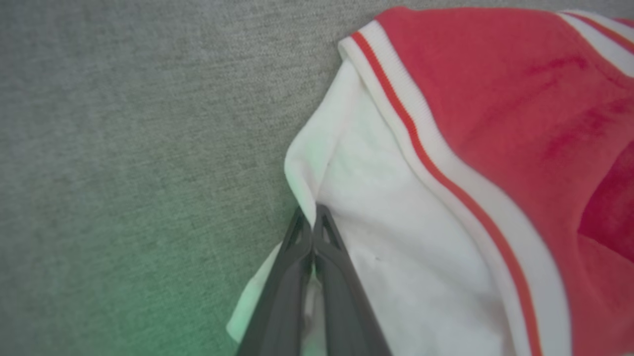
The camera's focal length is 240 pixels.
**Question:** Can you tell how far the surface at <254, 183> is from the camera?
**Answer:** The surface at <254, 183> lies at roughly 8.5 centimeters from the camera.

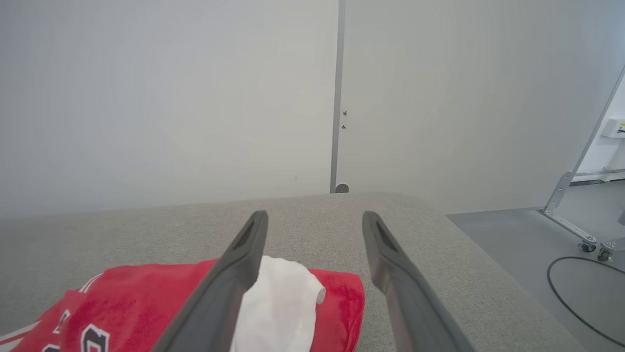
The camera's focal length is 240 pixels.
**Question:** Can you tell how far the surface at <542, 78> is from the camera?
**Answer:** The surface at <542, 78> lies at roughly 67.5 centimeters from the camera.

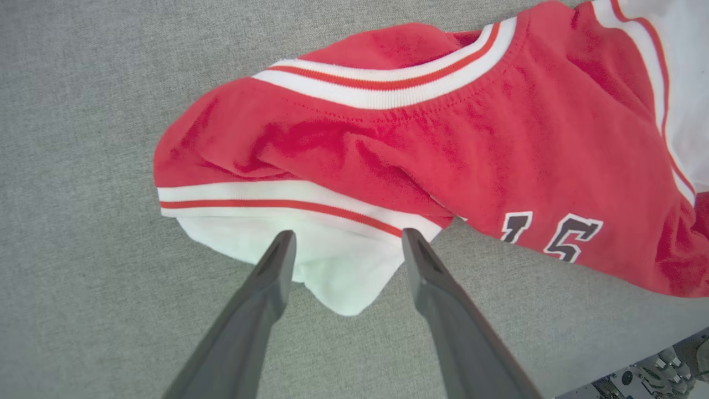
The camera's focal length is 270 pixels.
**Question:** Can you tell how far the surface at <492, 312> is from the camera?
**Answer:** The surface at <492, 312> lies at roughly 16.8 centimeters from the camera.

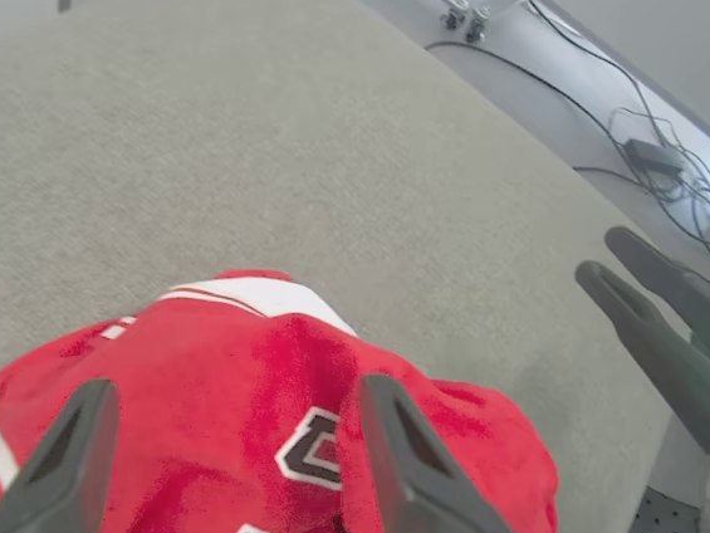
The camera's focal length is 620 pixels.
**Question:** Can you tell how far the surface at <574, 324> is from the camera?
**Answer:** The surface at <574, 324> lies at roughly 43.8 centimeters from the camera.

